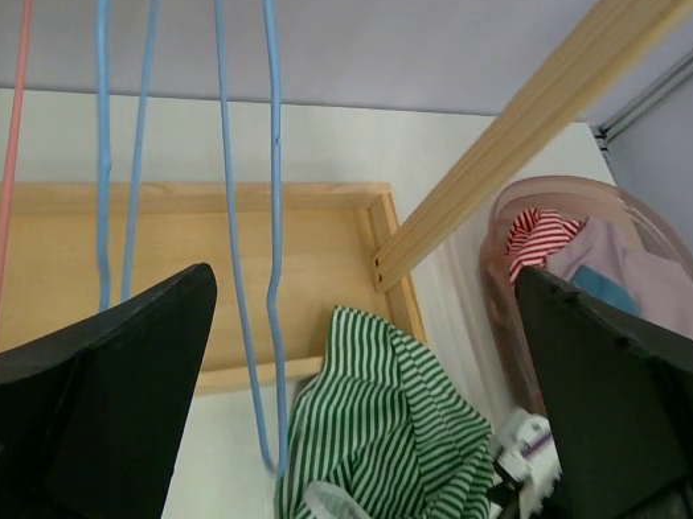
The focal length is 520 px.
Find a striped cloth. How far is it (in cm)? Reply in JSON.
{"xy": [384, 429], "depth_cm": 58.1}
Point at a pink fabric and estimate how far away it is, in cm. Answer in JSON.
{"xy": [667, 295], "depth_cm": 72.7}
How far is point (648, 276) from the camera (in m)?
0.729
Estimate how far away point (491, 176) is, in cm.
45.1
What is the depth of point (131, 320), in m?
0.097
